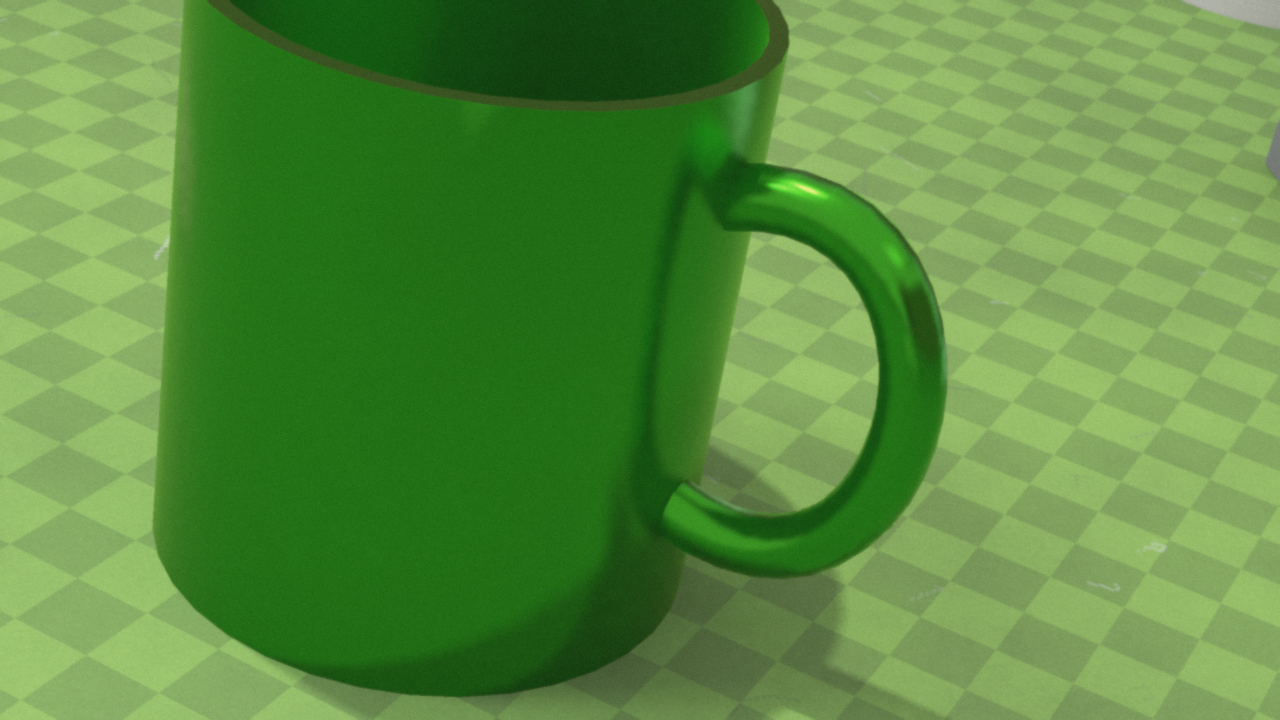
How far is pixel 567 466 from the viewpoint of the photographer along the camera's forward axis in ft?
1.028

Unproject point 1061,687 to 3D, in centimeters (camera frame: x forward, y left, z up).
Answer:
(35.5, -6.8, -5.3)

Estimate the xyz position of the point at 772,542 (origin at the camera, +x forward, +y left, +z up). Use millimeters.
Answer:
(328, -20, -27)

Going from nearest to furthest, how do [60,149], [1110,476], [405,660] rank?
[405,660] < [1110,476] < [60,149]

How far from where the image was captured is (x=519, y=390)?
0.304m

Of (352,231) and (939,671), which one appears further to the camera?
(939,671)

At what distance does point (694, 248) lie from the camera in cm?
30.8

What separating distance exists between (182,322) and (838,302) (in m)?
0.178

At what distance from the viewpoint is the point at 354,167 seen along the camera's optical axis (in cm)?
28.8

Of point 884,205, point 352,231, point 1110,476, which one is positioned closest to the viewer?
point 352,231

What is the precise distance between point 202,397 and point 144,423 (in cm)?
6.4

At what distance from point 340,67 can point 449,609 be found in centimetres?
8.3

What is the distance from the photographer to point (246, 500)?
32.0 centimetres

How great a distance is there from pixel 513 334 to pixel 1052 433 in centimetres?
16.3

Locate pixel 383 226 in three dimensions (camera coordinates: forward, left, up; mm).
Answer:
(291, 34, 18)

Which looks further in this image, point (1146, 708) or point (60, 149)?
point (60, 149)

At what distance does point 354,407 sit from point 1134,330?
22.4cm

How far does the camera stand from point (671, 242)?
0.303 meters

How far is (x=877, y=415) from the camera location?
1.025 feet

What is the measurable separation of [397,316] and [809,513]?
71 millimetres

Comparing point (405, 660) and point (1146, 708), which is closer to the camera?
point (405, 660)

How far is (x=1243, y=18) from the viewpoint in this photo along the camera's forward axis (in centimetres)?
67.3

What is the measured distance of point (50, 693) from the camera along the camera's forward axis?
315 mm
